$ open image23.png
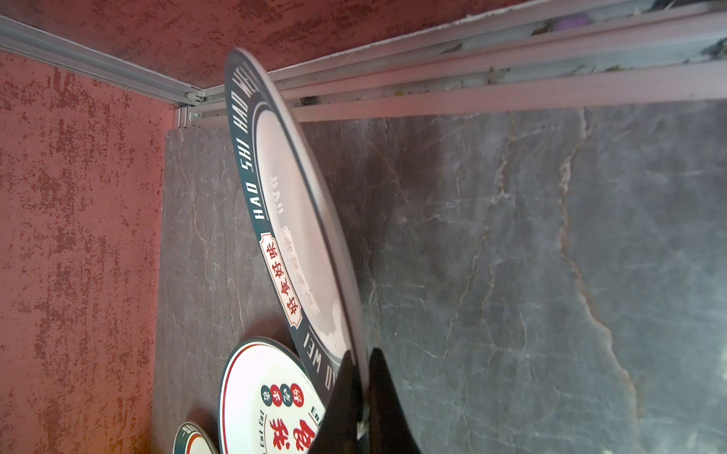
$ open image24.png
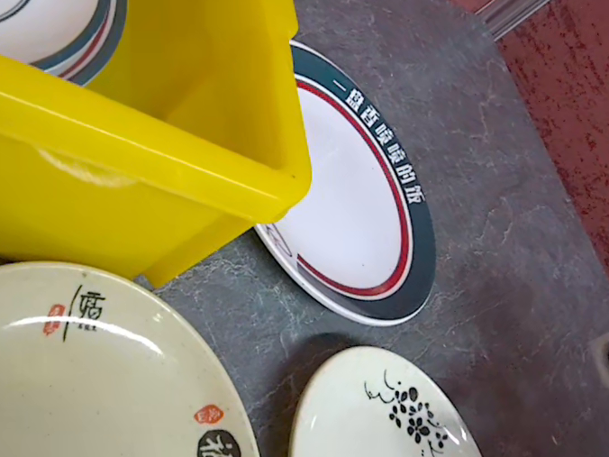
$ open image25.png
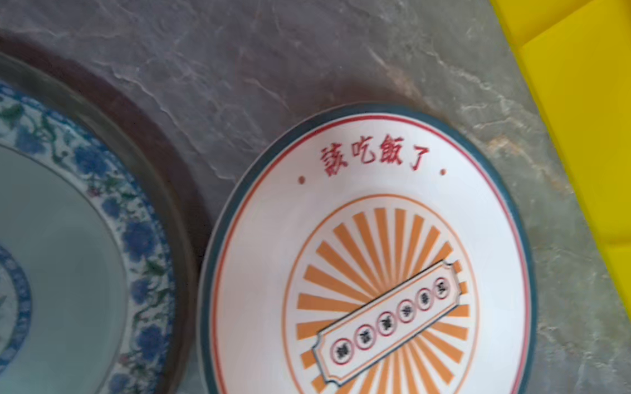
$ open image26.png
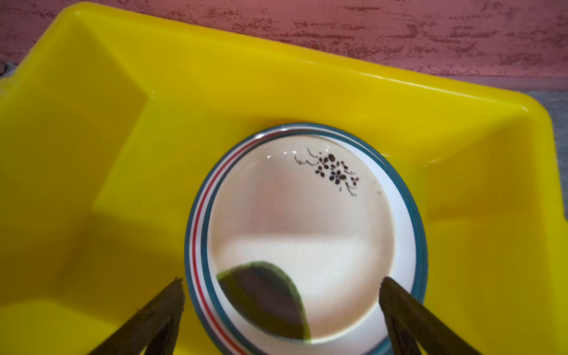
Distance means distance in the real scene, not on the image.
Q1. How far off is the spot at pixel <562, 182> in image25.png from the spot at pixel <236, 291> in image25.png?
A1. 23.9 cm

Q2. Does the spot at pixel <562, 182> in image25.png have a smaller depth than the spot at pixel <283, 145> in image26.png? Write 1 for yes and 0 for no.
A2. 0

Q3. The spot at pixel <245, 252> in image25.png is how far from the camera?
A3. 15.5 cm

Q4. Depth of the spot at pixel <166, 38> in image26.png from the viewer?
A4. 16.1 cm

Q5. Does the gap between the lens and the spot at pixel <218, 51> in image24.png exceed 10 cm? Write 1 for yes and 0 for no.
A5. 1

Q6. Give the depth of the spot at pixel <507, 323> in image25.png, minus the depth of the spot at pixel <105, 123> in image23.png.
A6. -20.6 cm

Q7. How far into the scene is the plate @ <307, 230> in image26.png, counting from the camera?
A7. 18.4 cm

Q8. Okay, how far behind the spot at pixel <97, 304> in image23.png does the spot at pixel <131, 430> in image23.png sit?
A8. 7.3 cm

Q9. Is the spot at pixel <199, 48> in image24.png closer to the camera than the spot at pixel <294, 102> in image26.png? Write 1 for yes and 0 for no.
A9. 0

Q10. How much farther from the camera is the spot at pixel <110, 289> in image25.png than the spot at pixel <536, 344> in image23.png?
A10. 2.2 cm

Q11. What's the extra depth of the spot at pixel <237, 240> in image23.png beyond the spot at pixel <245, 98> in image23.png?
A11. 15.8 cm

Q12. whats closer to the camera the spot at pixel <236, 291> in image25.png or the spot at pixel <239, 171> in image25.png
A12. the spot at pixel <236, 291> in image25.png

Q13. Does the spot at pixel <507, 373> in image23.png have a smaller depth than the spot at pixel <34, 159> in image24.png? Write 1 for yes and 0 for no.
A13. 1

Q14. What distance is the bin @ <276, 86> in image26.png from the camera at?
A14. 17.5 cm

